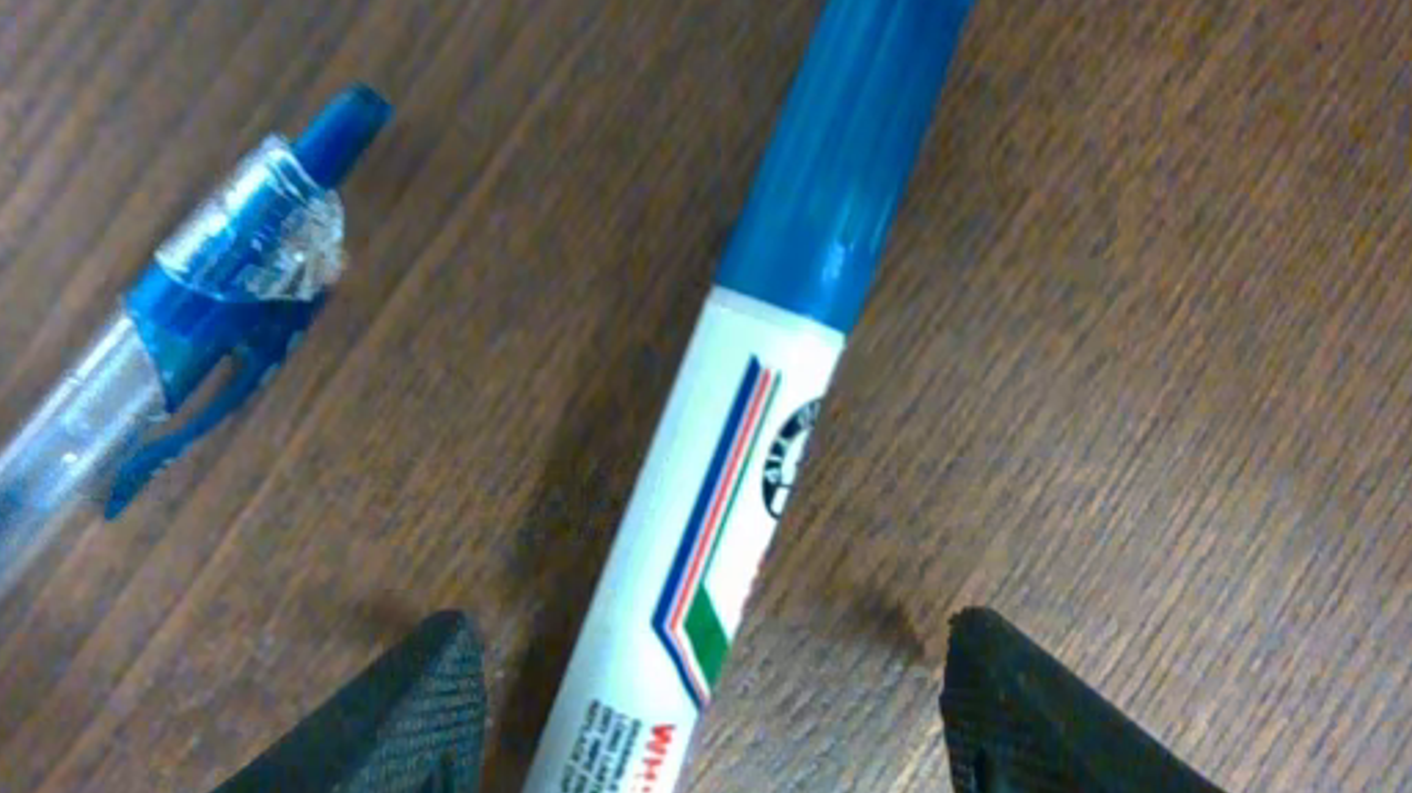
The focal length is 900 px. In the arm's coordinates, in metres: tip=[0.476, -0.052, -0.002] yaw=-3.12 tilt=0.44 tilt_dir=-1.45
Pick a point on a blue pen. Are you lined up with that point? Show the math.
Blue pen: pixel (221, 304)
Spot straight below the gripper: (714, 654)
Error right in the image ≈ -0.052 m
Error up in the image ≈ 0.037 m
Image right, in the arm's axes = (cos(yaw), sin(yaw)) = (cos(-3.12), sin(-3.12)) = (-1.000, -0.022)
Image up, in the arm's axes = (-sin(yaw), cos(yaw)) = (0.022, -1.000)
Move = error right * image right + error up * image up = -0.052 * (-1.000, -0.022) + 0.037 * (0.022, -1.000) = (0.053, -0.036) m
New position = tip + move = (0.476, -0.052) + (0.053, -0.036) = (0.529, -0.088) m
Length of the move = sqrt(0.053^2 + (-0.036)^2) = 0.064 m
Lined up (within 0.02 m)? 0.064 >= 0.02, so no
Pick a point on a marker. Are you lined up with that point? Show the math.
Marker: pixel (780, 318)
Spot straight below the gripper: (714, 654)
Error right in the image ≈ 0.007 m
Error up in the image ≈ 0.036 m
Image right, in the arm's axes = (cos(yaw), sin(yaw)) = (cos(-3.12), sin(-3.12)) = (-1.000, -0.022)
Image up, in the arm's axes = (-sin(yaw), cos(yaw)) = (0.022, -1.000)
Move = error right * image right + error up * image up = 0.007 * (-1.000, -0.022) + 0.036 * (0.022, -1.000) = (-0.006, -0.036) m
New position = tip + move = (0.476, -0.052) + (-0.006, -0.036) = (0.470, -0.088) m
Length of the move = sqrt((-0.006)^2 + (-0.036)^2) = 0.036 m
Lined up (within 0.02 m)? 0.036 >= 0.02, so no
